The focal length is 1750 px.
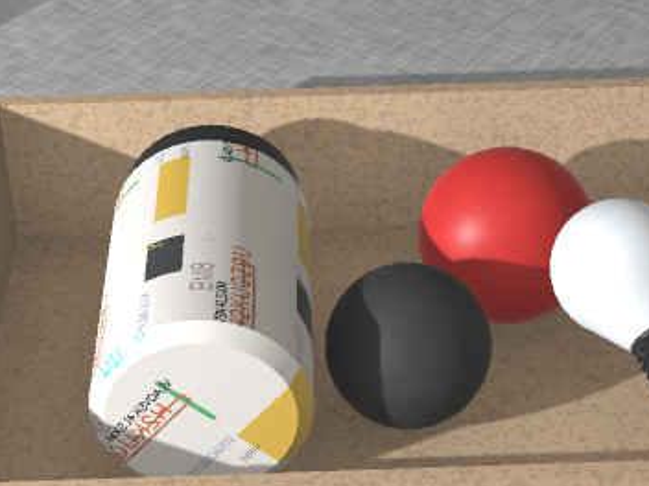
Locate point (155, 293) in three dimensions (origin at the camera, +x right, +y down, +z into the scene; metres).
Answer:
(-0.063, 0.019, 0.649)

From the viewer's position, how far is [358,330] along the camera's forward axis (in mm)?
672

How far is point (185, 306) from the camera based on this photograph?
638mm

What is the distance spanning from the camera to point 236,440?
0.66 m

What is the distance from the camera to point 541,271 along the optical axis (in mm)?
718

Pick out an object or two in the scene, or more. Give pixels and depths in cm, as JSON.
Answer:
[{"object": "ball", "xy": [408, 345], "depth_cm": 66.4}, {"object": "bulb", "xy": [635, 291], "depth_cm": 67.2}, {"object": "jar", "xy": [205, 310], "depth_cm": 63.6}]

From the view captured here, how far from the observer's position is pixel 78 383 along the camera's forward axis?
2.409 ft

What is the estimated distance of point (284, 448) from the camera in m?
0.66

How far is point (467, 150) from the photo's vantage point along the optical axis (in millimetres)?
800

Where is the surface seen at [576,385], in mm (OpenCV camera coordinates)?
(105, 59, 725)

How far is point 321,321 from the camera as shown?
76.5 cm
